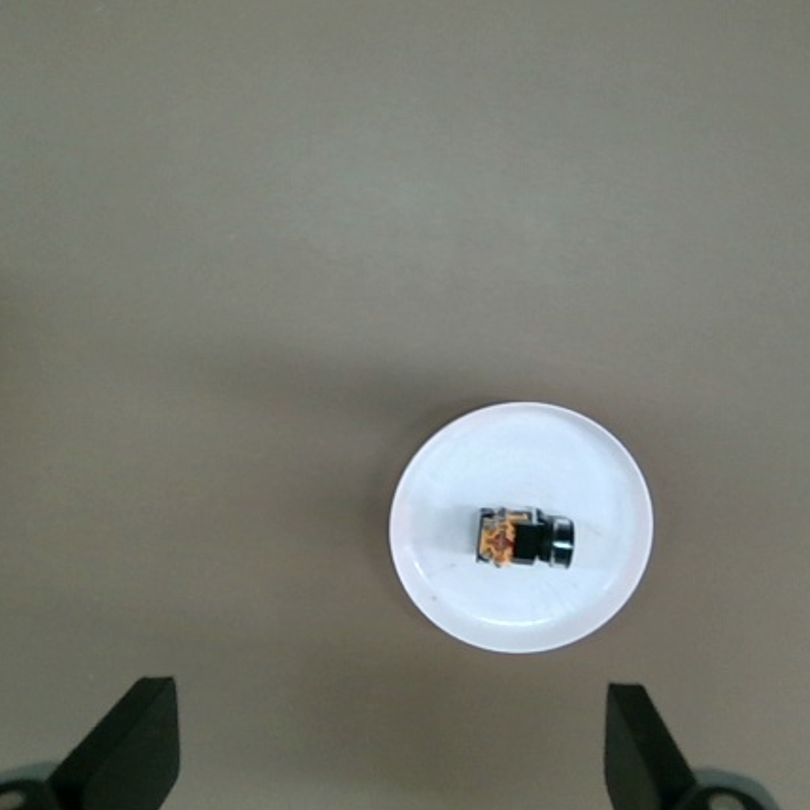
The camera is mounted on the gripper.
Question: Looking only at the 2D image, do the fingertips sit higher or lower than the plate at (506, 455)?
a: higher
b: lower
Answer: b: lower

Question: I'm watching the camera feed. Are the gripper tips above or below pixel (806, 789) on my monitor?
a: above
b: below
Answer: a: above

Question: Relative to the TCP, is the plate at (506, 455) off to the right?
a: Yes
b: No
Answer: a: Yes

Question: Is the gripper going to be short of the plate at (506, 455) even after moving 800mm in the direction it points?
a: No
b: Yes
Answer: a: No

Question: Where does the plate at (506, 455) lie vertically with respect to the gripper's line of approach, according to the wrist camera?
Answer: 4mm up

